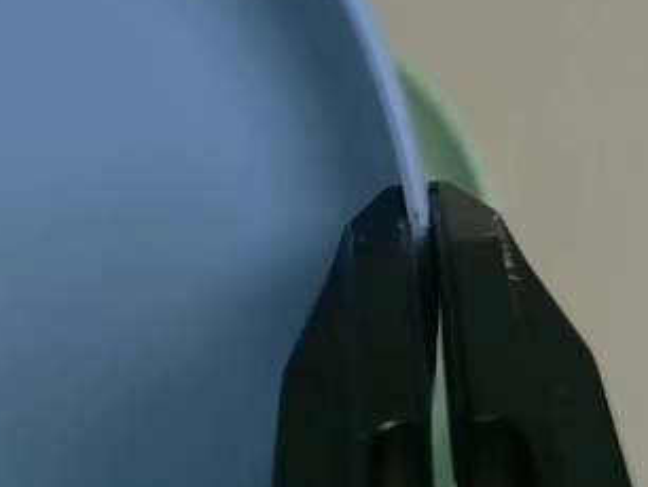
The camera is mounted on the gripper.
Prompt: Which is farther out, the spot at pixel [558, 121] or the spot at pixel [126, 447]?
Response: spot at pixel [558, 121]

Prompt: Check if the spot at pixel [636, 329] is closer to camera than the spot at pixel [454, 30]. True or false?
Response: true

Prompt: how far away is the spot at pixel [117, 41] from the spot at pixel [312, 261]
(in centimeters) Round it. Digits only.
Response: 6

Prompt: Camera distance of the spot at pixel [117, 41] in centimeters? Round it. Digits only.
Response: 15

